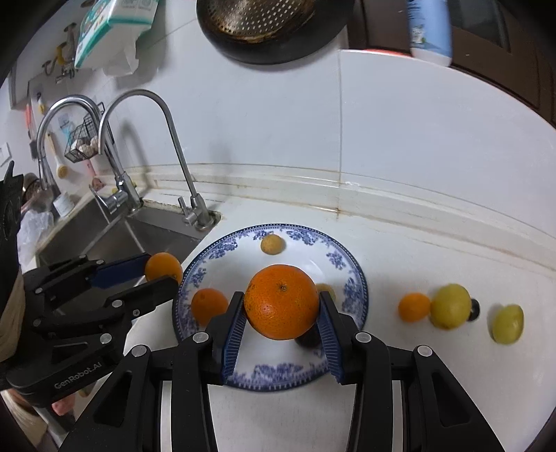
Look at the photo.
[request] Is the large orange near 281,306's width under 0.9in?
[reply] no
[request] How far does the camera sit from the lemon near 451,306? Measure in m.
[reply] 0.151m
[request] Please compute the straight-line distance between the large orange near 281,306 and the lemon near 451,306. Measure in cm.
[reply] 17.4cm
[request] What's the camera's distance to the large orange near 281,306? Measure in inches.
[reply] 4.0in
